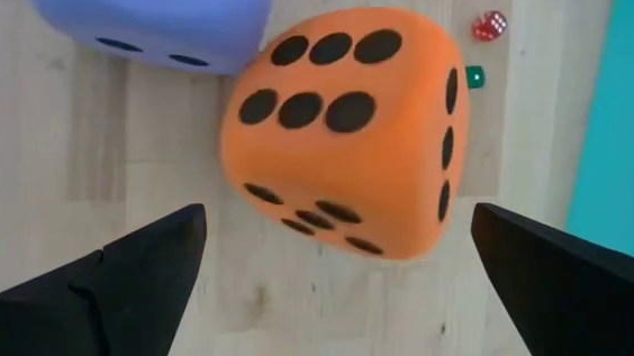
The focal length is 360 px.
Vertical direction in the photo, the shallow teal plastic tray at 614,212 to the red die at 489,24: up.
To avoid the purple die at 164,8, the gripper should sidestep right.
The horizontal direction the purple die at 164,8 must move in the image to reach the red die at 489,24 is right.
